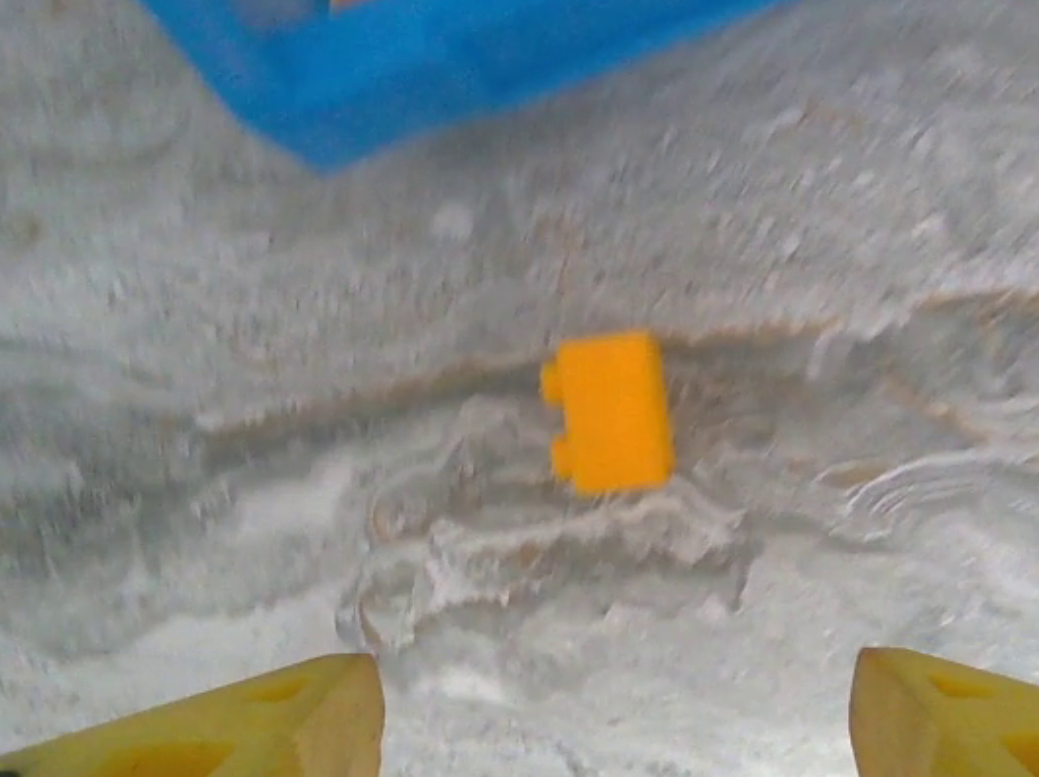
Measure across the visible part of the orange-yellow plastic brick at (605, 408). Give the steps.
Actual size ≈ 3.1 cm
Endpoints: (596, 338), (617, 491)
Apparent size = sqrt((617 - 596)^2 + (491 - 338)^2) = 154 px
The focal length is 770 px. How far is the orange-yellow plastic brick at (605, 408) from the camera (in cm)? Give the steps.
Depth = focal length * actual size / apparent size = 770 * 3.1 / 154 = 15.5 cm
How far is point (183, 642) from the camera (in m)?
0.203
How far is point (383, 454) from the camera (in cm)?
19.6
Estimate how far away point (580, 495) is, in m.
0.189
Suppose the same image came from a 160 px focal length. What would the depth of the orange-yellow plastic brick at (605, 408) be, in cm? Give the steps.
Depth = focal length * actual size / apparent size = 160 * 3.1 / 154 = 3.2 cm
